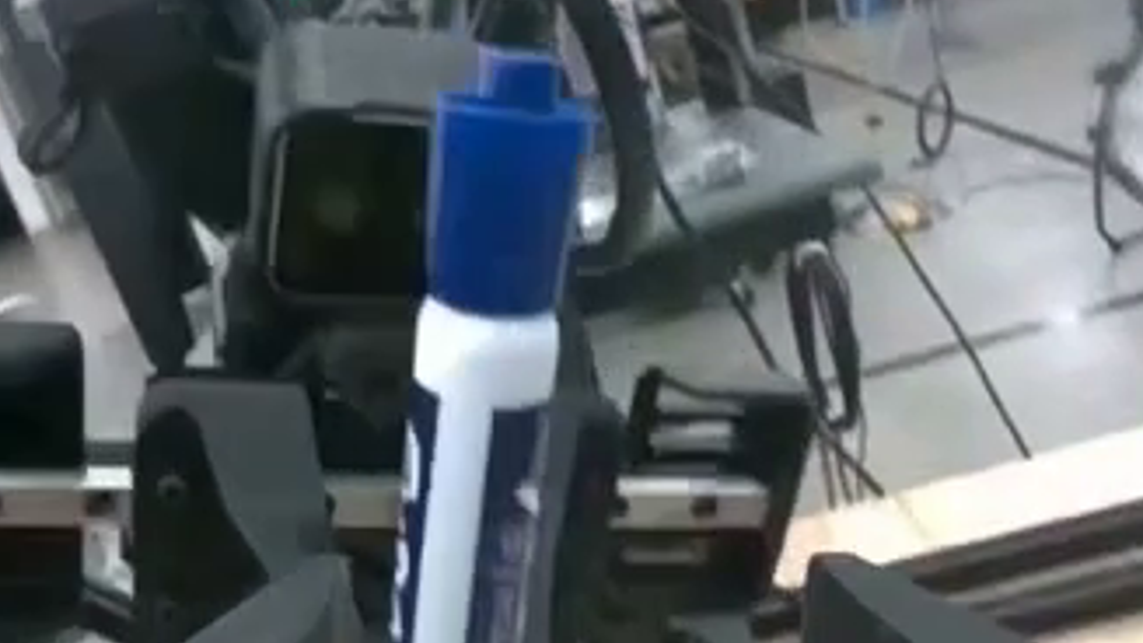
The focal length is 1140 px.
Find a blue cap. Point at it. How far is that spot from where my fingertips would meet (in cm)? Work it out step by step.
Where the fingertips would meet: pixel (578, 591), depth: about 10.9 cm
Blue cap: pixel (508, 131), depth: about 11.9 cm
Ahead = object depth - fingertip depth = 11.9 - 10.9 = 1.0 cm
Right of the fingertips: about -0.6 cm
Down from the fingertips: about -4.6 cm
Straight-line distance = sqrt(ahead^2 + right^2 + down^2) = sqrt(1.0^2 + (-0.6)^2 + (-4.6)^2) = 4.7 cm
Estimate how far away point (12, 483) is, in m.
0.204
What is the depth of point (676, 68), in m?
1.451
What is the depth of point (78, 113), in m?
0.258
